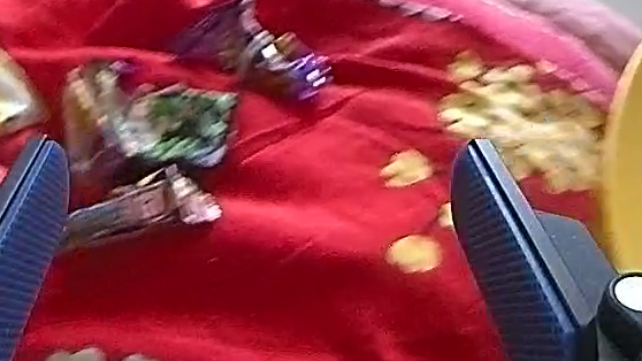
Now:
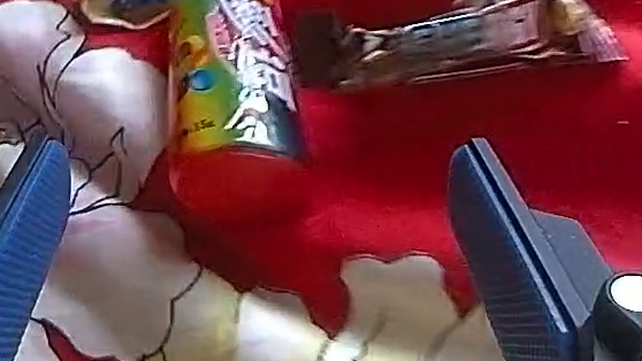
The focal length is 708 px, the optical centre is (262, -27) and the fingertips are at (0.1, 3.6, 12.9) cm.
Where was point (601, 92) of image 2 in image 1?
[201, 241]
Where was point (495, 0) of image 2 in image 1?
[129, 191]
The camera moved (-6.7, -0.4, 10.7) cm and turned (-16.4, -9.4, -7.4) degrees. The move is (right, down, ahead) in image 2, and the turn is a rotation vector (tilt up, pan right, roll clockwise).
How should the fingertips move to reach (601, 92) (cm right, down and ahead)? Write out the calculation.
Same point in image 1: (201, 241)
Lens distortion: too large to triangulate
Depth ~ 14.9 cm
Right of the camera ~ 7.8 cm
Down from the camera ~ 2.8 cm
From the fingertips = (right, down, depth) - fingertips = (7.8, 2.8, 14.9) - (0.1, 3.6, 12.9) = (7.7, -0.8, 2.0) cm
Would the fingertips close on that exact spot? no
